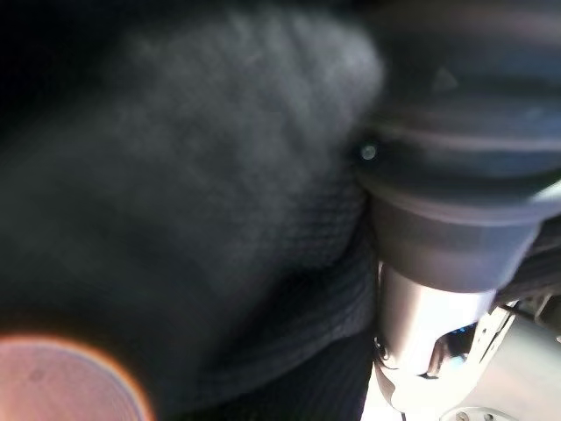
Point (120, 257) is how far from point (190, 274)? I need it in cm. 1.7 cm
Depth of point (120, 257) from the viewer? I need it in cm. It's roughly 6.5 cm from the lens.
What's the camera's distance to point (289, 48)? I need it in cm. Around 6.6 cm.
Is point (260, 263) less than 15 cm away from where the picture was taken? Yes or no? yes
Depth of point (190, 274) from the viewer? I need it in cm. The depth is 7.0 cm.
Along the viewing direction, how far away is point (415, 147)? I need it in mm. It's about 64 mm away.
